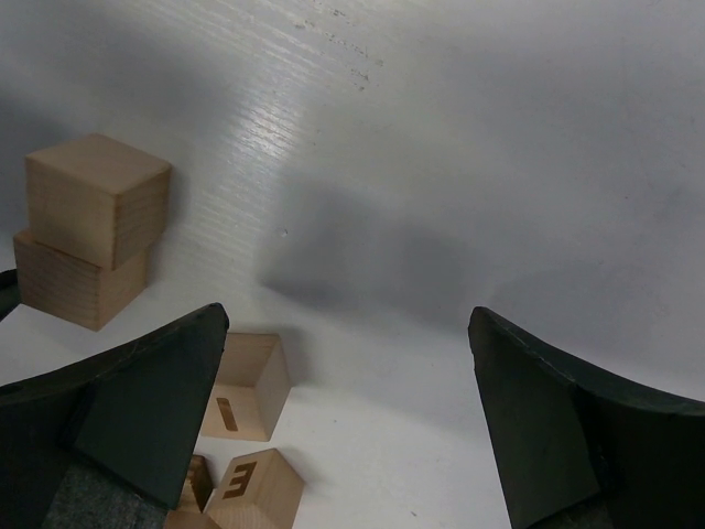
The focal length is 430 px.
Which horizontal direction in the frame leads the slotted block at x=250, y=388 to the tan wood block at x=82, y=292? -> left
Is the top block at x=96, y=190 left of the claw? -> yes
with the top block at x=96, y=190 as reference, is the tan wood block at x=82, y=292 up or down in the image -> down
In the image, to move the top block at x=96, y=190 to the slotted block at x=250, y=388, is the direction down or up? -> down
